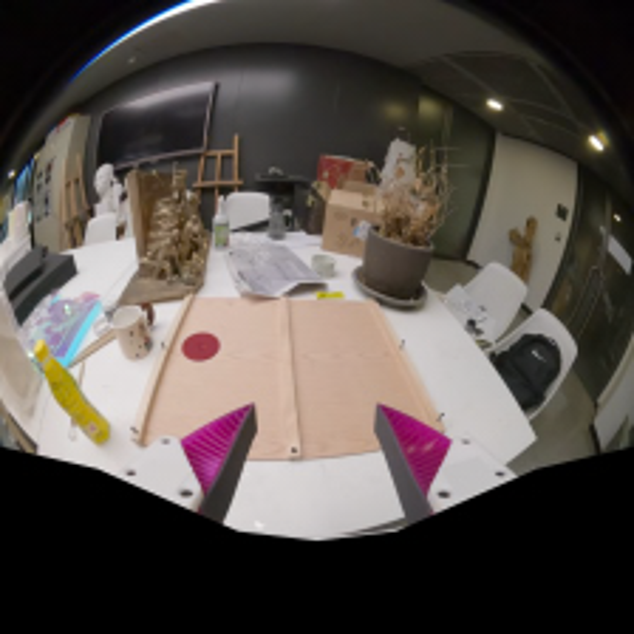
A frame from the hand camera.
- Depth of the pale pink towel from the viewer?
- Not in view.
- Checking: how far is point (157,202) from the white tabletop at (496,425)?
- 1226 mm.
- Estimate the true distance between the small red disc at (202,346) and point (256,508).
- 367 mm.
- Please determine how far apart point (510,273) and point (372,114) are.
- 2184 mm.
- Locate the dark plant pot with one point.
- (397,267)
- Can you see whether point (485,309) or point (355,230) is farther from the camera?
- Point (485,309).
